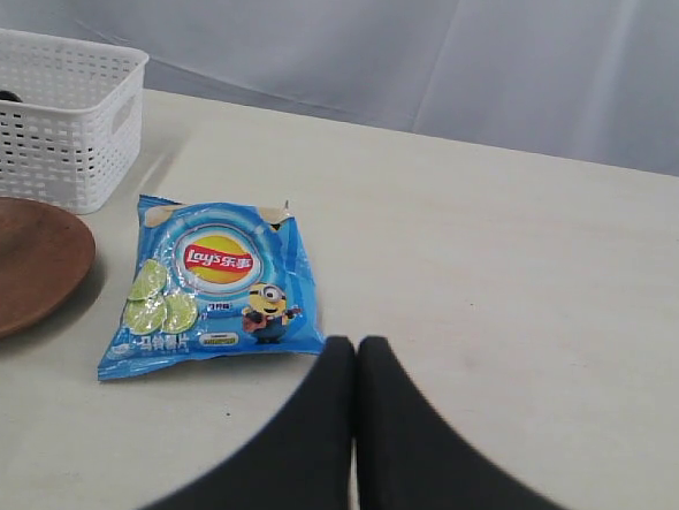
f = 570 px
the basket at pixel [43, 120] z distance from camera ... 39.6 centimetres.
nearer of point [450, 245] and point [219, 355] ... Point [219, 355].
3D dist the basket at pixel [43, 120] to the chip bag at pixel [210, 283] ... 17.4 centimetres.
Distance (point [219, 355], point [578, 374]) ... 24.1 centimetres.
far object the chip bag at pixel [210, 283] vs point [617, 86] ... Point [617, 86].
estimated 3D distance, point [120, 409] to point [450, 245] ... 29.7 centimetres.
